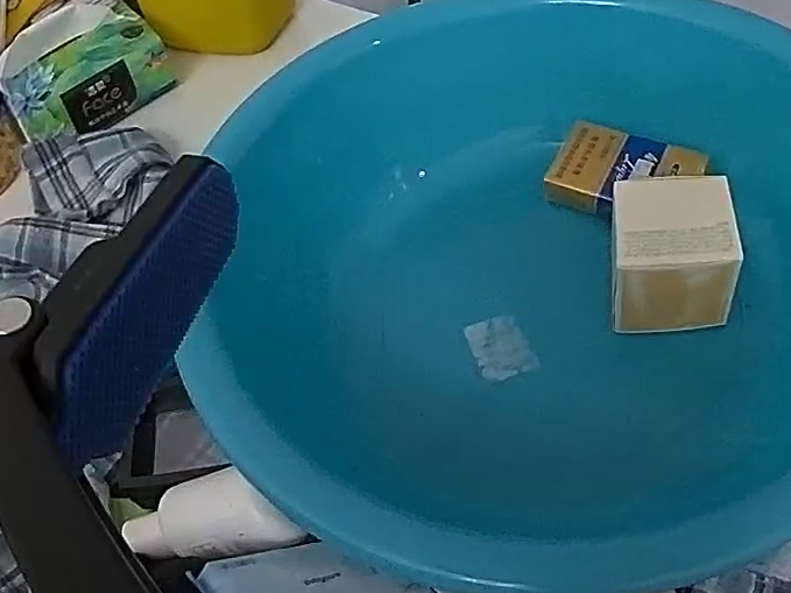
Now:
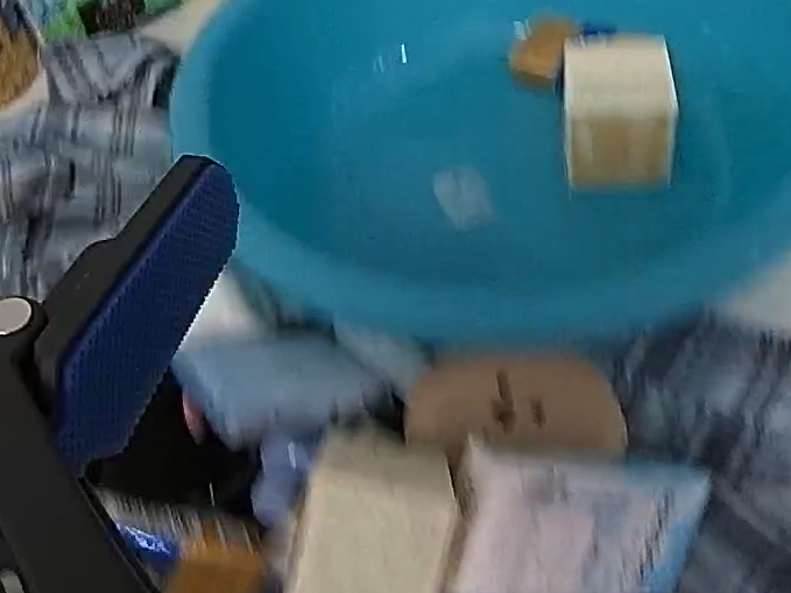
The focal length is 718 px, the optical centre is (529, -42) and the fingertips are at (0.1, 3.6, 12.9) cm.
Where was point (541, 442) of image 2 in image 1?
out of view
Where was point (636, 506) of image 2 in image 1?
out of view
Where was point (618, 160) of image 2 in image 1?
[672, 307]
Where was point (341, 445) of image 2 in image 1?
out of view
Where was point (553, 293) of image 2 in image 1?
[624, 536]
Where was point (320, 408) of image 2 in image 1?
out of view
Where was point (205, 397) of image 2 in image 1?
out of view
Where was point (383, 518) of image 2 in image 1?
out of view
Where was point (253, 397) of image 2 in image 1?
out of view
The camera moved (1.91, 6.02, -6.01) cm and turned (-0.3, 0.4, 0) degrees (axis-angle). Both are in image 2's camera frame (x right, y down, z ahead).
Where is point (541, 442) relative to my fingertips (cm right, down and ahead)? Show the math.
Match in image 1: out of view, so can't triangulate
Estimated depth: about 22.1 cm
Right of the camera: about 0.4 cm
Down from the camera: about 17.8 cm
Offset = (right, down, depth) - fingertips = (0.4, 17.8, 22.1) - (0.1, 3.6, 12.9) = (0.3, 14.2, 9.2) cm
Between the fingers? no
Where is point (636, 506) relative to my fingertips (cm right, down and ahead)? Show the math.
Match in image 1: out of view, so can't triangulate
Estimated depth: about 18.6 cm
Right of the camera: about 3.6 cm
Down from the camera: about 18.3 cm
Offset = (right, down, depth) - fingertips = (3.6, 18.3, 18.6) - (0.1, 3.6, 12.9) = (3.5, 14.7, 5.7) cm
Between the fingers? no
